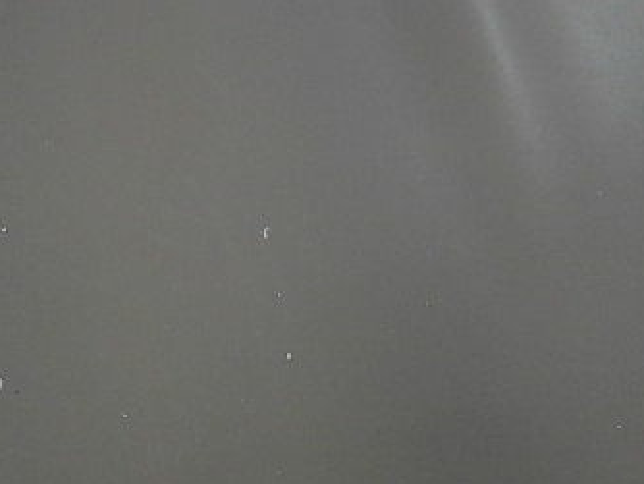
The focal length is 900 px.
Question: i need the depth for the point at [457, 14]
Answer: 22.0 in.

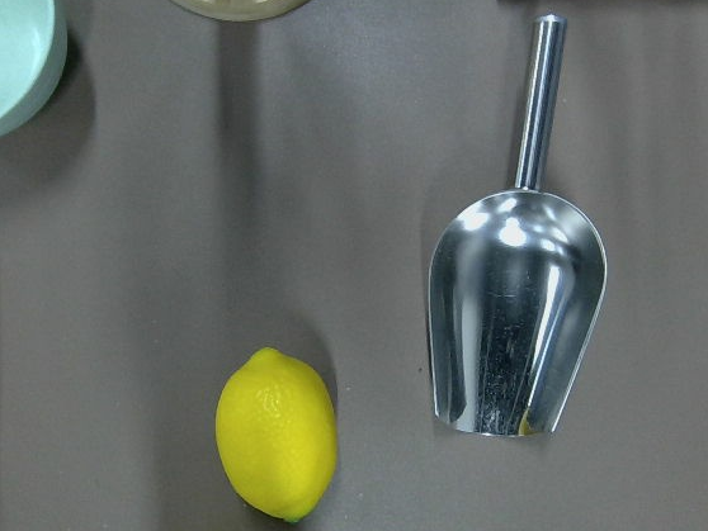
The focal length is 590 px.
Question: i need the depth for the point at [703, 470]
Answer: 13.8 in.

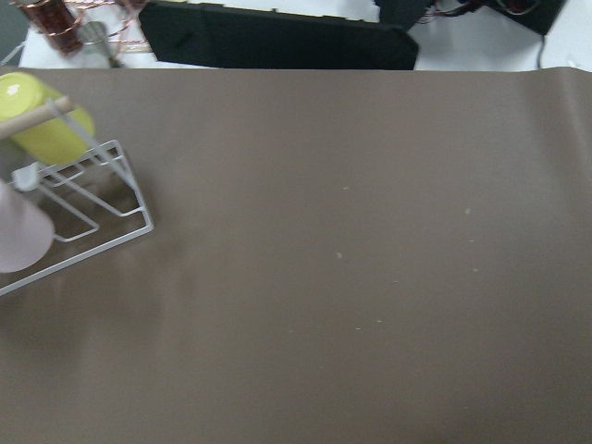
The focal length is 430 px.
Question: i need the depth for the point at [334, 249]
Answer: 19.9 in.

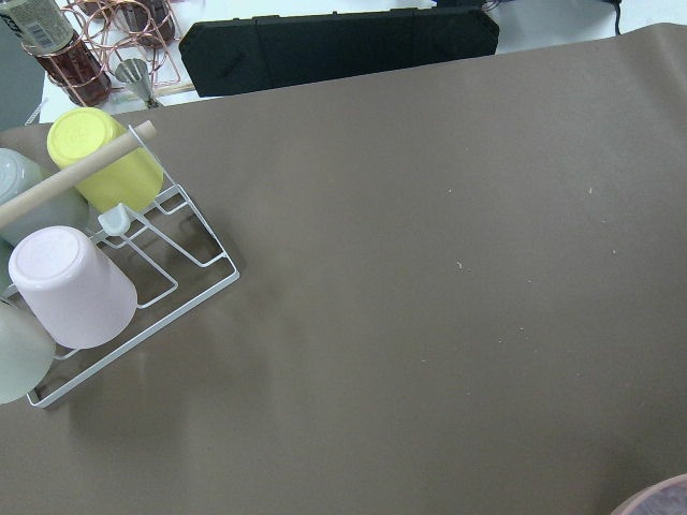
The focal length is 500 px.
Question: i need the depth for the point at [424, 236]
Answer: 20.5 in.

